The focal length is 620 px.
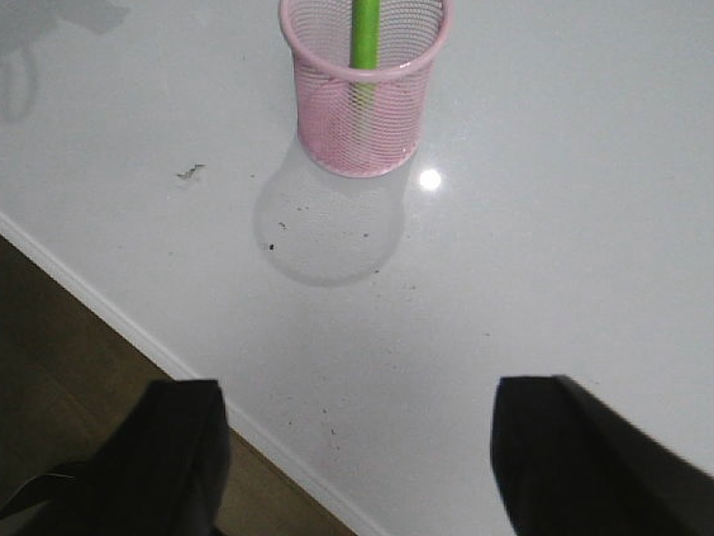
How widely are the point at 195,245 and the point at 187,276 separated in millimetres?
21

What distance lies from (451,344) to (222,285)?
136mm

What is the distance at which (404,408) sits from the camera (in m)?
0.336

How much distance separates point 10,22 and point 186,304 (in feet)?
0.847

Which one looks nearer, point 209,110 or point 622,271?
point 622,271

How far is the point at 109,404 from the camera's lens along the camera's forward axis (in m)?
1.084

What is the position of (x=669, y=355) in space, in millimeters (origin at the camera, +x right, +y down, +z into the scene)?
(173, 48, 353)

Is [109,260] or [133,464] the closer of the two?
[133,464]

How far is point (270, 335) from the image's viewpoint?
350 mm

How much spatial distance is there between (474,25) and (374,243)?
0.191 metres

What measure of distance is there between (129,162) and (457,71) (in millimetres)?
228

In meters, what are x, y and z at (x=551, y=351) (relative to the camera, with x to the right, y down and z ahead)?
(0.108, 0.046, 0.352)

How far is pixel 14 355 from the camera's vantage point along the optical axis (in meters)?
1.115

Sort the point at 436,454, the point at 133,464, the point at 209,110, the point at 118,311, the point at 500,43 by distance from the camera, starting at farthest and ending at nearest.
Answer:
the point at 500,43 → the point at 209,110 → the point at 118,311 → the point at 436,454 → the point at 133,464

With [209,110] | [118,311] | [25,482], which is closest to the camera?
[118,311]

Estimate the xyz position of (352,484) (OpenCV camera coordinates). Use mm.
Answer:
(-2, 110, 319)

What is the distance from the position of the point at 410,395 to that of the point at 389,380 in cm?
1.4

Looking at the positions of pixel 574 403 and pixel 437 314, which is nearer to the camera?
pixel 574 403

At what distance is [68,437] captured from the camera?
1059 mm

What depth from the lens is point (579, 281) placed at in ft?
1.213

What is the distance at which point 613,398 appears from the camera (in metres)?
0.342

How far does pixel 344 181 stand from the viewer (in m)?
0.393

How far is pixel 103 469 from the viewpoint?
8.6 centimetres
